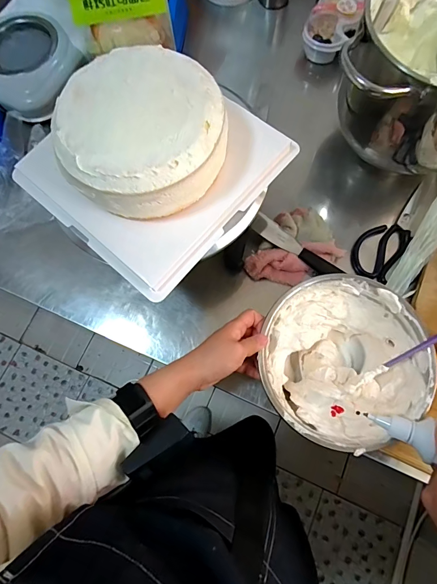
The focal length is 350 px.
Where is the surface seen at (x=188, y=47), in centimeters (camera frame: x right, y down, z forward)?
(-7.0, -56.4, 80.0)

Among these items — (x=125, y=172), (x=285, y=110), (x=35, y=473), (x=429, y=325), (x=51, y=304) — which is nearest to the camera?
(x=35, y=473)

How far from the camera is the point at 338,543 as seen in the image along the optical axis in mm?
1100

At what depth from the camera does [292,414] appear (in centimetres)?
42.1

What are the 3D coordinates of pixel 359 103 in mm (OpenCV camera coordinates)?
(199, -266, 490)

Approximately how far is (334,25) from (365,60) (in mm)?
244

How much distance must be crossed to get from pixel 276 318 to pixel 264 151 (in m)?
0.214

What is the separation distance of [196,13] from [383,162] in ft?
1.812

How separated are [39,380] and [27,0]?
1111 mm

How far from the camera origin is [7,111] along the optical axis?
61.0 centimetres

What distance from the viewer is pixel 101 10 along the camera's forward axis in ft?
1.659

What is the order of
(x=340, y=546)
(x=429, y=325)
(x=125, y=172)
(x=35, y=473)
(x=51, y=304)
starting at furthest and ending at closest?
(x=340, y=546), (x=51, y=304), (x=429, y=325), (x=125, y=172), (x=35, y=473)

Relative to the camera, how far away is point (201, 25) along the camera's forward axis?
0.772 metres

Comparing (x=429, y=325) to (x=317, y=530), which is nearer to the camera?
(x=429, y=325)

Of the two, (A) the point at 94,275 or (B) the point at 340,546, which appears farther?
(B) the point at 340,546

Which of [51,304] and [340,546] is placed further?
[340,546]

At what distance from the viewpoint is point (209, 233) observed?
0.413 metres

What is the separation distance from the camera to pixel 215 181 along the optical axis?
419mm

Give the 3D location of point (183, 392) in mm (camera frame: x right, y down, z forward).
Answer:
(-40, 112, 390)

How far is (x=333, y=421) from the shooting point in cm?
42.4

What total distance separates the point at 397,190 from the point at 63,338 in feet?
3.885

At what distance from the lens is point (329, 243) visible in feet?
1.738

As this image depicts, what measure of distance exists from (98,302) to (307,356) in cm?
32.8
